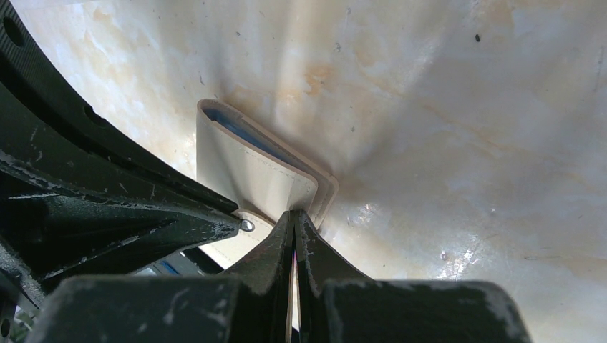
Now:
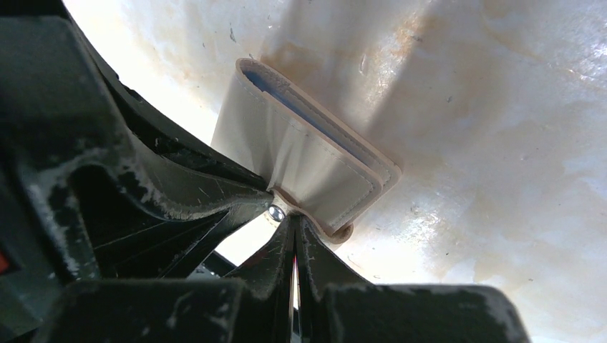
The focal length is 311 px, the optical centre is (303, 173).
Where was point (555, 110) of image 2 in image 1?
[427, 138]
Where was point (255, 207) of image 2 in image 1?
[217, 219]
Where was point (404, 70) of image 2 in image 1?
[317, 106]
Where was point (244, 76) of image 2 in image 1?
[205, 112]
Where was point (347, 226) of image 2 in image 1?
hidden
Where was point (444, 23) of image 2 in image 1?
[335, 70]
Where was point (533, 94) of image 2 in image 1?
[409, 125]
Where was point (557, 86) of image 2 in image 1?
[423, 118]
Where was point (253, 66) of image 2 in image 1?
[215, 104]
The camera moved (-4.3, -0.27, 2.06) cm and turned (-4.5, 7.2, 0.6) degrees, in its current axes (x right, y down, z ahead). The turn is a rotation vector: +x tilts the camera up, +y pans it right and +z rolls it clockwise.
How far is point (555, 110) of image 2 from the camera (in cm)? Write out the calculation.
Same point in image 1: (427, 138)
Lens distortion: small
Corrected for the turn = (427, 138) rotated by (4.5, -7.2, -0.6) degrees = (384, 114)
Parallax in x = 384 - 555 = -171 px
Pixels from centre = 384 - 303 = 81 px
Depth = (focal length · move right - pixels from centre · move ahead) / parallax = (311 · (-4.3) - 81 · 2.06) / (-171) = (-1337.3 - 166.86) / (-171) = -1504.16 / (-171) = 8.8 cm
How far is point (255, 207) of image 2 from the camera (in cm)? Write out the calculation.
Same point in image 1: (217, 219)
Lens distortion: small
Corrected for the turn = (217, 219) rotated by (4.5, -7.2, -0.6) degrees = (175, 197)
Parallax in x = 175 - 255 = -80 px
Pixels from centre = 175 - 303 = -128 px
Depth = (focal length · move right - pixels from centre · move ahead) / parallax = (311 · (-4.3) - (-128) · 2.06) / (-80) = (-1337.3 - (-263.68)) / (-80) = -1073.62 / (-80) = 13.4 cm
